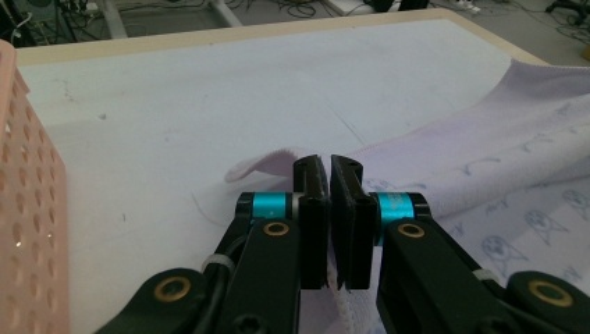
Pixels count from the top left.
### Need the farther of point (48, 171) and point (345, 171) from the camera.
Point (48, 171)

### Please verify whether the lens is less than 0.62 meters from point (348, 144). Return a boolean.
True

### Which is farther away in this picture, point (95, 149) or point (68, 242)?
Point (95, 149)

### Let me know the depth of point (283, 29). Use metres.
0.398 meters

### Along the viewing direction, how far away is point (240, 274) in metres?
0.056 meters

